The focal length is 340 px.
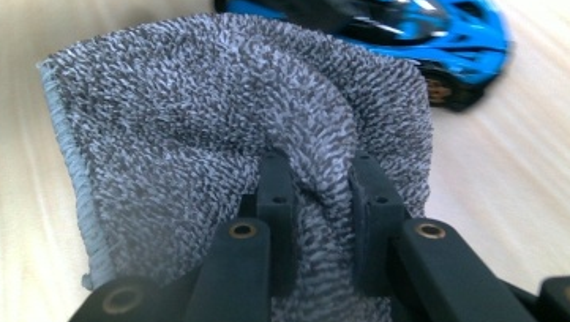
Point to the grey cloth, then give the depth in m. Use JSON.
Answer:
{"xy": [212, 116], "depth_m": 0.088}

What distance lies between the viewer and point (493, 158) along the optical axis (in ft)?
0.51

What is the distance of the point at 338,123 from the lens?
0.276 ft

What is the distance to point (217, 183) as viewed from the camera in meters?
0.09

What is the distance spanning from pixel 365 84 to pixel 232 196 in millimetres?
45

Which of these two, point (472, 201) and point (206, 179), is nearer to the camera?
point (206, 179)

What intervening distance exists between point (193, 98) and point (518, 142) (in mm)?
150

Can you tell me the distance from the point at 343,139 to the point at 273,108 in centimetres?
1.9

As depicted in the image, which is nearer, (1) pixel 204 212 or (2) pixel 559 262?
(1) pixel 204 212

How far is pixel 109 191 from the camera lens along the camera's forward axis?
82 millimetres

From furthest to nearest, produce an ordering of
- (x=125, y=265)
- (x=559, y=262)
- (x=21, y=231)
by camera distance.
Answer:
(x=21, y=231), (x=559, y=262), (x=125, y=265)

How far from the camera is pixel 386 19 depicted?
0.16 m

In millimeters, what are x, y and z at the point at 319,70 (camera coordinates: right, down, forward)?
(9, -25, 93)

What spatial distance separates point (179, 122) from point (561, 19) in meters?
0.21

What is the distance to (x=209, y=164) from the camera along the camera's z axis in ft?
0.28

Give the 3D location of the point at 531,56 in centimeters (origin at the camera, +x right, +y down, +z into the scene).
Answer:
(12.9, -5.5, 17.7)

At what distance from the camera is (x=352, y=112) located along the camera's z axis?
90mm

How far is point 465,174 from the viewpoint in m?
0.15
